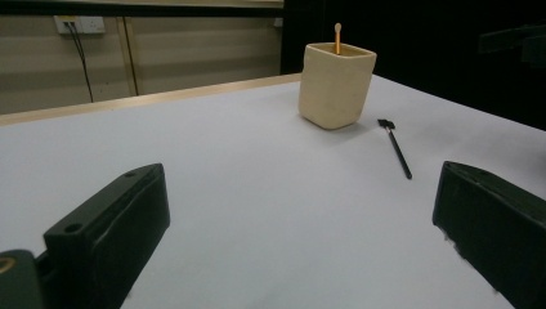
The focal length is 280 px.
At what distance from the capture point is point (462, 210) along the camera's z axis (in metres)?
0.08

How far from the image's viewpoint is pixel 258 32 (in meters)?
1.74

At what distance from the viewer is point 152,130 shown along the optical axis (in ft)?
1.23

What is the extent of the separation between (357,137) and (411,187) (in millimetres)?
120

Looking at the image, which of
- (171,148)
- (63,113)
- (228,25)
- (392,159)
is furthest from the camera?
(228,25)

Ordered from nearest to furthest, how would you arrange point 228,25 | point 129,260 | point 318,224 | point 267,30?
point 129,260 < point 318,224 < point 228,25 < point 267,30

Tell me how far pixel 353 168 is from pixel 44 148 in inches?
14.31

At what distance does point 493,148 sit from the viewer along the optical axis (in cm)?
42.0

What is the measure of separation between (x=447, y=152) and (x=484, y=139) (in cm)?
10.2

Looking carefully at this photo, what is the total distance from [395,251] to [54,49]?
4.784 feet

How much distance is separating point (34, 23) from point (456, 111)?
1459 millimetres

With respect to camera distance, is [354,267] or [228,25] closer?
[354,267]

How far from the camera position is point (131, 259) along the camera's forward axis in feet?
0.23

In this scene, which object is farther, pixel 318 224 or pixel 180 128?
pixel 180 128

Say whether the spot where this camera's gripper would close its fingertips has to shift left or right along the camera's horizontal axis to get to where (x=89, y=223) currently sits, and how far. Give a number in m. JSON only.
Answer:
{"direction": "left", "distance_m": 0.047}

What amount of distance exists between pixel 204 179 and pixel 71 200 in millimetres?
121

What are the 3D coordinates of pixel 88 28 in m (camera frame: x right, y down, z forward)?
(-0.793, -0.540, 1.186)

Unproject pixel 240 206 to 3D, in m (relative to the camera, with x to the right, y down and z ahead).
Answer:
(-0.032, 0.050, 0.269)

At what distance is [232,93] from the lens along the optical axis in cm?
51.9

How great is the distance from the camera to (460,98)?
867 mm

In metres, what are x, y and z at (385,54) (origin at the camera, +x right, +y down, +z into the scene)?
(0.432, -0.387, 1.073)

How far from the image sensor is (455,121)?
0.50 m

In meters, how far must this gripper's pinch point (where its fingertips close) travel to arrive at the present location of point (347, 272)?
0.14

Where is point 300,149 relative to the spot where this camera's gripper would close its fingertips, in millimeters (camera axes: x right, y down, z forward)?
(26, -14, 256)

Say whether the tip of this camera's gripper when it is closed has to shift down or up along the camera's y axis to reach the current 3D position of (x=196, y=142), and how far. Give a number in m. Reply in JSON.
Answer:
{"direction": "up", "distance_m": 0.024}

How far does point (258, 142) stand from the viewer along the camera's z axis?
0.38 metres

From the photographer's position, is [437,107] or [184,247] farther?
[437,107]
